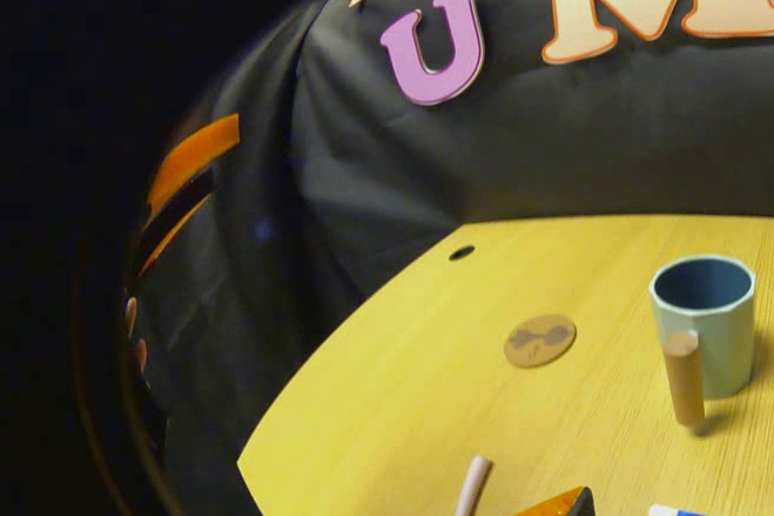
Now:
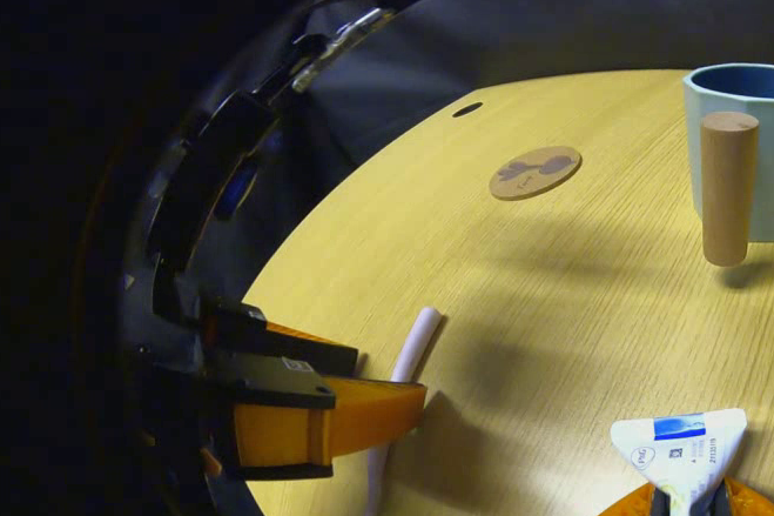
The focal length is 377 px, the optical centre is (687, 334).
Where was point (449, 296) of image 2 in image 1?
[490, 449]
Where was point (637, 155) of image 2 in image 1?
[618, 324]
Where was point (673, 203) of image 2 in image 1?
[652, 372]
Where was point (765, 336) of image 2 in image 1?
[723, 467]
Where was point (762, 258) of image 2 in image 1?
[718, 411]
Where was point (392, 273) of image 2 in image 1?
[434, 421]
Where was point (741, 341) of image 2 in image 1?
[707, 472]
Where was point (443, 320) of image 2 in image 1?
[490, 465]
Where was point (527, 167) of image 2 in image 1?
[533, 336]
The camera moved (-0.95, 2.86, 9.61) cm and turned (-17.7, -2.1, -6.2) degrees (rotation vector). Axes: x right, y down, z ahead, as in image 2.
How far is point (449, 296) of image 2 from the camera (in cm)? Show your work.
Same point in image 1: (490, 449)
Lens distortion: too large to triangulate
Estimated depth ~ 21.1 cm
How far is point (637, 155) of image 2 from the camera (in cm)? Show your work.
Same point in image 1: (618, 324)
Lens distortion: too large to triangulate
Estimated depth ~ 27.7 cm
